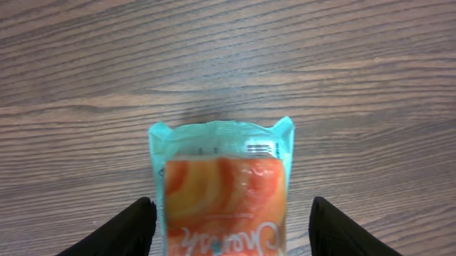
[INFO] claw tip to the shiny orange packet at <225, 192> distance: 0.8 centimeters.
